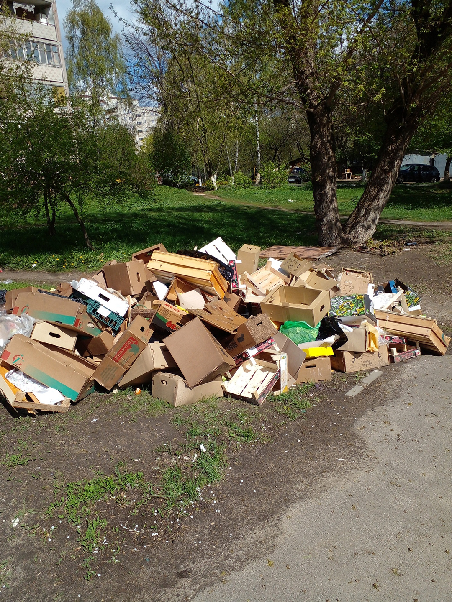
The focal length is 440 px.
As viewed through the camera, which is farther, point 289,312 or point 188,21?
point 188,21

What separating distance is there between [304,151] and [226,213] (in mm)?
33688

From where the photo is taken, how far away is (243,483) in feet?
10.7

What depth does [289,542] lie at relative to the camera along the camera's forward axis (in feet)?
9.04

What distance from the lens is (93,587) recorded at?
2.48 m

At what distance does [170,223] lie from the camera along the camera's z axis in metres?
16.3

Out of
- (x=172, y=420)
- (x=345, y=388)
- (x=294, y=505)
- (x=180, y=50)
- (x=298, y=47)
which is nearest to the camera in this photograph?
(x=294, y=505)

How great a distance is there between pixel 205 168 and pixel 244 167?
44.4 ft

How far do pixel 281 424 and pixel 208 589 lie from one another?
65.9 inches

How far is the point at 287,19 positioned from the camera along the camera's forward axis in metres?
8.60

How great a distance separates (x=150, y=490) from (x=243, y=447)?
0.86 meters

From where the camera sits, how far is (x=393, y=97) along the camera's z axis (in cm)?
1078

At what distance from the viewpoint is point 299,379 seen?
4.73 m

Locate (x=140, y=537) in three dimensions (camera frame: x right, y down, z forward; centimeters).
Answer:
(-55, 151, 279)

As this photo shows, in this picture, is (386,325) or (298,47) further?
(298,47)

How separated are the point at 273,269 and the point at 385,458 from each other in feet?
12.1

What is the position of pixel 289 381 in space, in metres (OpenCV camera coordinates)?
(0.68, 0.86, 4.64)

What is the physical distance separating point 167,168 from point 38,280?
2650 cm

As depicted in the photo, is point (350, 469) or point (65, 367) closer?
point (350, 469)

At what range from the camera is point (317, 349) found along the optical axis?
4801mm

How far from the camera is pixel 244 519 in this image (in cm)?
295

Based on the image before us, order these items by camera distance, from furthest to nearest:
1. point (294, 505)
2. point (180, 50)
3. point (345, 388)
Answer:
point (180, 50), point (345, 388), point (294, 505)

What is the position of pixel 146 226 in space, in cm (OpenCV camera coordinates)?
(-282, -264, 1541)
